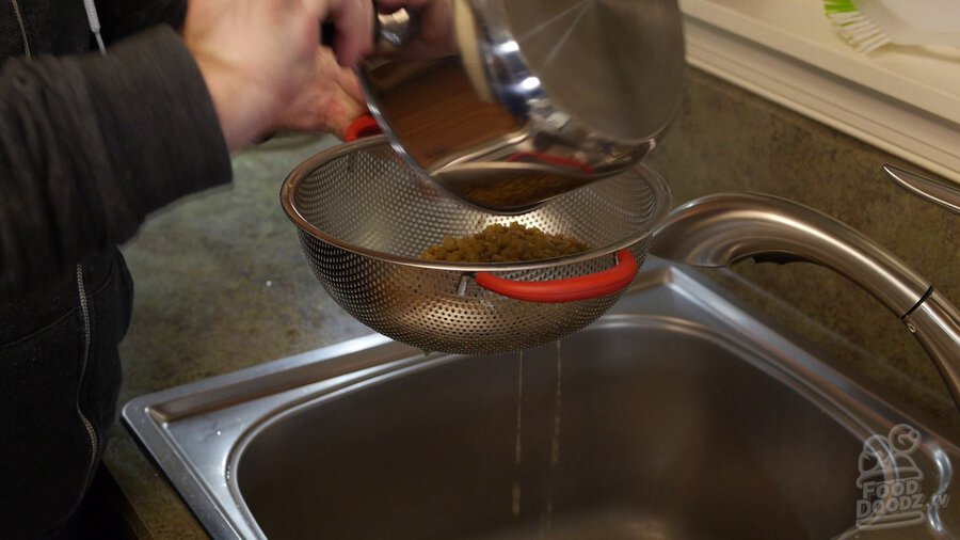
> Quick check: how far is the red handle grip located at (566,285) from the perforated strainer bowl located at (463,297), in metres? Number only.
0.068
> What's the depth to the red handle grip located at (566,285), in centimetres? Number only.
88.5
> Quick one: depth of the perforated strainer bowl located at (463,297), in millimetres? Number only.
918
